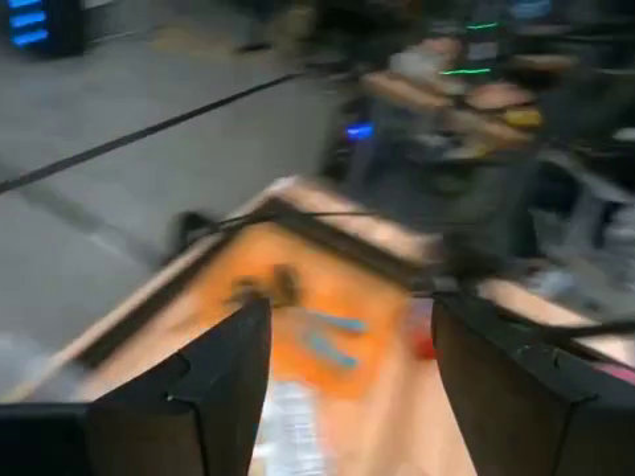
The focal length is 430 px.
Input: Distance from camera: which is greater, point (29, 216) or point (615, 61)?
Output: point (29, 216)
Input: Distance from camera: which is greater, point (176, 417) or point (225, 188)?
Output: point (225, 188)
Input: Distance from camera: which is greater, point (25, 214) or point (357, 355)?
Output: point (25, 214)
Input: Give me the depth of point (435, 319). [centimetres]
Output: 10cm
